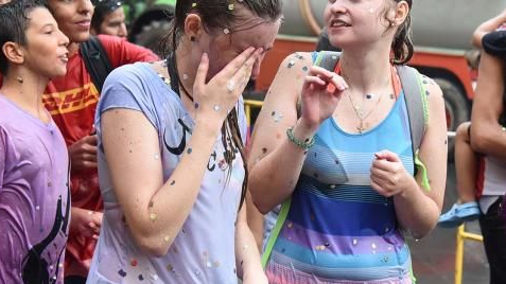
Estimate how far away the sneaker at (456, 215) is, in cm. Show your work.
Edge pixels: (437, 222), (480, 208)
Actual span parallel to the image plane ≈ 19.8 cm
Span in the image = √((480 − 437)² + (222 − 208)²) = 45 px
Focal length ≈ 1010 px
Depth = focal length × actual span / span in the image = 1010 × 19.8 / 45 = 444.4 cm
